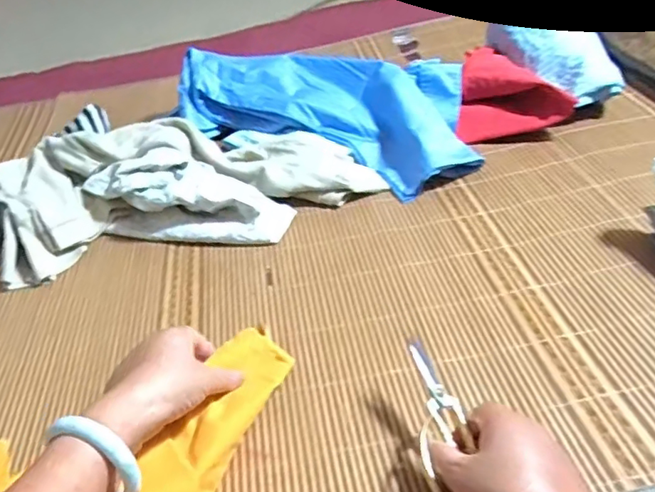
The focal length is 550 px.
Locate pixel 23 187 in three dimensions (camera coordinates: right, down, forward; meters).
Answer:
(-0.403, -0.078, 0.712)

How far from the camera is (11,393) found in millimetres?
541

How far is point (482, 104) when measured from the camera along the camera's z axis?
33.83 inches

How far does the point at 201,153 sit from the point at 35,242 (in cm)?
24.6

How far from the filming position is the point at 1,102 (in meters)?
1.114

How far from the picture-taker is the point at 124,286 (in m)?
0.646

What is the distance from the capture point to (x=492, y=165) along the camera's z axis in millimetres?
780

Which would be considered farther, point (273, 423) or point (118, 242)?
point (118, 242)

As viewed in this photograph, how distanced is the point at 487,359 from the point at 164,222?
43.0cm

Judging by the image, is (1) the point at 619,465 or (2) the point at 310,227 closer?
(1) the point at 619,465

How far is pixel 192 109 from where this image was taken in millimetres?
879

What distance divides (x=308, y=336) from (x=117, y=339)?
0.673 feet

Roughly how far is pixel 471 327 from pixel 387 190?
258 millimetres

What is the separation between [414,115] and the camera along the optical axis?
77.3cm

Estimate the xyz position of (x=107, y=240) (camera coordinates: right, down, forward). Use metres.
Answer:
(-0.292, -0.007, 0.719)

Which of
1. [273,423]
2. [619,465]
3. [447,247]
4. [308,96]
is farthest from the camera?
[308,96]

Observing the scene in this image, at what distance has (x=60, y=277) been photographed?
2.194 ft

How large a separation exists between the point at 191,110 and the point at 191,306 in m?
0.400

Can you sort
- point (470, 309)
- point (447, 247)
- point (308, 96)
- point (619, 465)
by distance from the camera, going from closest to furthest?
1. point (619, 465)
2. point (470, 309)
3. point (447, 247)
4. point (308, 96)

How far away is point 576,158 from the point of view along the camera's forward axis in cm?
76.3

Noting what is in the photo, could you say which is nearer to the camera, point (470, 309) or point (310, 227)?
point (470, 309)

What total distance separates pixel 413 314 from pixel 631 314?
202 mm

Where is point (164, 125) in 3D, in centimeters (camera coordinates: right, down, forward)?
(-23.5, -17.2, 78.3)
